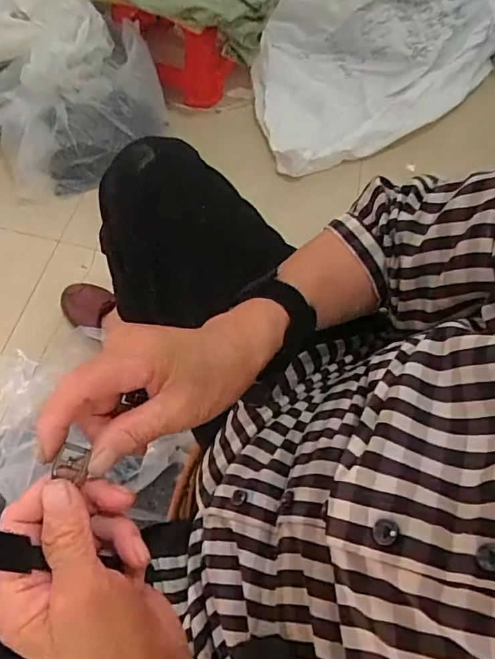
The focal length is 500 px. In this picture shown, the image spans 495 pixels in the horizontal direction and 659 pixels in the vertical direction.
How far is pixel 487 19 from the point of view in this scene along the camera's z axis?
1400 mm

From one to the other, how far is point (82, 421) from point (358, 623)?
16.7cm

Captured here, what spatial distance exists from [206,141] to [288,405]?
949mm

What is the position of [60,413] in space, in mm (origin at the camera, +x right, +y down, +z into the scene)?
(-93, 42, 245)

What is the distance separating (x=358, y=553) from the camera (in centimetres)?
23.2

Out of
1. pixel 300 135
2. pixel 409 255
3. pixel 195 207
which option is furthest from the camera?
pixel 300 135

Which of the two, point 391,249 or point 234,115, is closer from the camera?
point 391,249

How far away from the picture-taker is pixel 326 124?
1.252 m

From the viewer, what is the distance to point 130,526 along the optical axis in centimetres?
26.2

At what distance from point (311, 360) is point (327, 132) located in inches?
37.75

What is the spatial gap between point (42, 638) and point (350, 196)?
1273 millimetres

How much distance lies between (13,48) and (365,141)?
2.699ft

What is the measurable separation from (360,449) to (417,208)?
0.200 m

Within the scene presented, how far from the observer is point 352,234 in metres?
0.390

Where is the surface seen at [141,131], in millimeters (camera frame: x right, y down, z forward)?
(-243, -456, 1112)

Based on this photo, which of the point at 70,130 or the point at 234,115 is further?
the point at 234,115

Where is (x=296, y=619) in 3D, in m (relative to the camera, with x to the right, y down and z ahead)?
(0.028, 0.165, 0.292)

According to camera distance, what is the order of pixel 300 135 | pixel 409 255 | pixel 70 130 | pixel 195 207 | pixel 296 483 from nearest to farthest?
pixel 296 483 < pixel 409 255 < pixel 195 207 < pixel 70 130 < pixel 300 135

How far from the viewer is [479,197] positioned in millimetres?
313

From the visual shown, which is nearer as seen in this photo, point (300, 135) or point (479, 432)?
point (479, 432)

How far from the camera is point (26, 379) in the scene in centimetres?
79.8

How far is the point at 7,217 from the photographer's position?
1038 millimetres

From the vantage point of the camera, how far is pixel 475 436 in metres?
0.253
